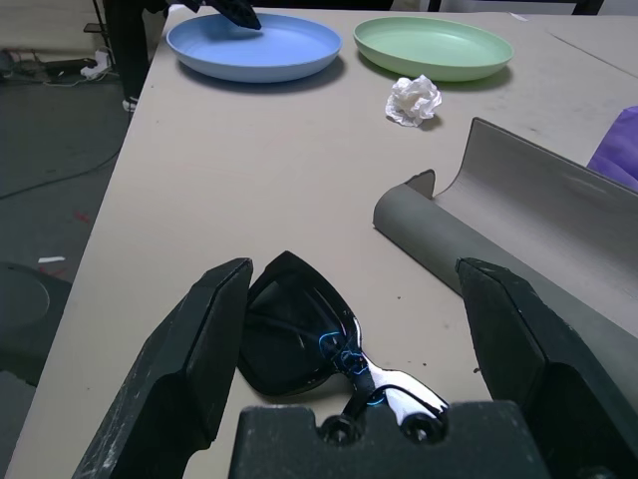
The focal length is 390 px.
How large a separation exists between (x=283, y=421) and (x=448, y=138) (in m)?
0.327

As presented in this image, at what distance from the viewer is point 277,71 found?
374 millimetres

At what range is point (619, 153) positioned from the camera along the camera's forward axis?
26.3 cm

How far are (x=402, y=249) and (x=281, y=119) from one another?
0.582 ft

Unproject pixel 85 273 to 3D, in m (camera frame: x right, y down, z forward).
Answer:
(-0.119, 0.017, 0.202)

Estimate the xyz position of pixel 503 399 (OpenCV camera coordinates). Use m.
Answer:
(0.044, 0.037, 0.091)

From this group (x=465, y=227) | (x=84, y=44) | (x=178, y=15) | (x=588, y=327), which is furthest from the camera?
(x=84, y=44)

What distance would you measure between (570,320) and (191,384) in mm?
163

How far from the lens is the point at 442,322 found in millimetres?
196

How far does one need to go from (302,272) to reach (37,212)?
4.992ft

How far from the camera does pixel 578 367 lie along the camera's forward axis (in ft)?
0.240

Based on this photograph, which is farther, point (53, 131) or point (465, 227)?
point (53, 131)

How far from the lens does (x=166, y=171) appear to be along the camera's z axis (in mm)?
275

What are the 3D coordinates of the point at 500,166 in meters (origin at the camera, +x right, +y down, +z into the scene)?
(0.118, -0.048, 0.249)

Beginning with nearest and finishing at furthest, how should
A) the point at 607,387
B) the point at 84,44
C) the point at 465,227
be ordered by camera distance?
the point at 607,387 → the point at 465,227 → the point at 84,44

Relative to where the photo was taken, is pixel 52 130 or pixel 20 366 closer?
pixel 20 366

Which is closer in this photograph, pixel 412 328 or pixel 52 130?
pixel 412 328

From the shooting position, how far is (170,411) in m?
0.077

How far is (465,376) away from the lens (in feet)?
0.576

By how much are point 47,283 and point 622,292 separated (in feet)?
1.466

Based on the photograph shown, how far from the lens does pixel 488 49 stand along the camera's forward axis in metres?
0.496

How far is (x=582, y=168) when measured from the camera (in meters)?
0.210

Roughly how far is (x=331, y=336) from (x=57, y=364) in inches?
4.60
